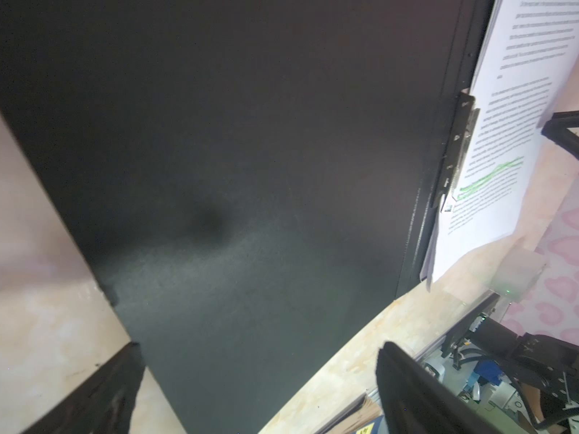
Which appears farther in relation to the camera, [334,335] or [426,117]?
[334,335]

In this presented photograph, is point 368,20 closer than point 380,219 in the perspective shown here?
Yes

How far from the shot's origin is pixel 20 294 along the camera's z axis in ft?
0.275

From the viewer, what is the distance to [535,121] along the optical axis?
0.320 metres

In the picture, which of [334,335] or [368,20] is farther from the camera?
[334,335]

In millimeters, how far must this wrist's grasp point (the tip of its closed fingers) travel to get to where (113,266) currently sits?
73

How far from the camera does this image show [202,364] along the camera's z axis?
0.490 feet

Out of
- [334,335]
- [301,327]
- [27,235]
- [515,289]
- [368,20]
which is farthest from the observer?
[515,289]

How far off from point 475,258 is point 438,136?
29.3cm

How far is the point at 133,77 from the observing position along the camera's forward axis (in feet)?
0.258

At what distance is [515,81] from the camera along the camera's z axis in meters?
0.253

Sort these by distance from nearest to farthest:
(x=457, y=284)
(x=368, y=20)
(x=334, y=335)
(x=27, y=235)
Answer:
(x=27, y=235) < (x=368, y=20) < (x=334, y=335) < (x=457, y=284)

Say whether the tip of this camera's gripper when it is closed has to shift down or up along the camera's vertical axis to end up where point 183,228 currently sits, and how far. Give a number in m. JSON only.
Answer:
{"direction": "up", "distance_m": 0.046}

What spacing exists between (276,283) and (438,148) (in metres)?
0.172

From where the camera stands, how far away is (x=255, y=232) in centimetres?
13.4

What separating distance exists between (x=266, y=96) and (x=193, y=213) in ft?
0.197

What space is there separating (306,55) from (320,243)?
104mm

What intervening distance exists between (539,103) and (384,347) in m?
0.359

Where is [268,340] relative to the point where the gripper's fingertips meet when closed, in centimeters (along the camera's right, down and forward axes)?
(-0.4, 3.4, 8.4)

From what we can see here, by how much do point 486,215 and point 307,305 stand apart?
0.296m

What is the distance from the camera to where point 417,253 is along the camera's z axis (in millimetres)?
278

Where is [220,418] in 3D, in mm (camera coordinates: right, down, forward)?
(-54, 145, 182)

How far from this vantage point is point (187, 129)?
9.4cm

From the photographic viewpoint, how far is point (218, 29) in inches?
3.46

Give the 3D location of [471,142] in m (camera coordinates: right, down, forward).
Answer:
(0.164, -0.064, 0.245)

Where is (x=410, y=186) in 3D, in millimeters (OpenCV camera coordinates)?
(98, -24, 214)

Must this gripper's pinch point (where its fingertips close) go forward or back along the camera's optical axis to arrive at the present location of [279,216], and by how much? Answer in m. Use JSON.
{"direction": "forward", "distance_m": 0.046}
